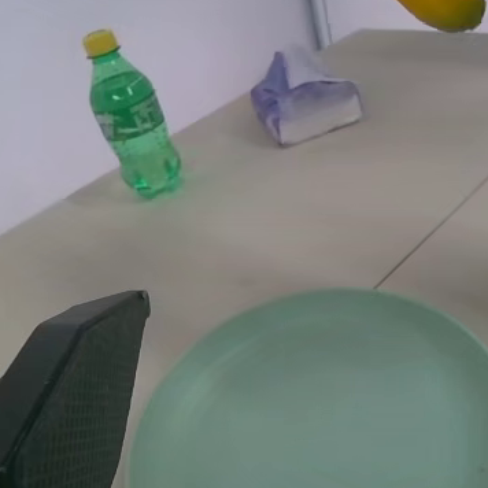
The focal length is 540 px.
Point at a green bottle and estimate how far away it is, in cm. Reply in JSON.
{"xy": [133, 114], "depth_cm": 51.0}
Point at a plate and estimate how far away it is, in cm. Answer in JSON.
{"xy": [324, 444], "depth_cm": 28.1}
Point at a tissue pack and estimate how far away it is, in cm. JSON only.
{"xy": [303, 99], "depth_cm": 56.0}
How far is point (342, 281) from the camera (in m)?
0.385
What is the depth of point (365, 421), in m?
0.286
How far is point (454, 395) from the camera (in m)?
0.286
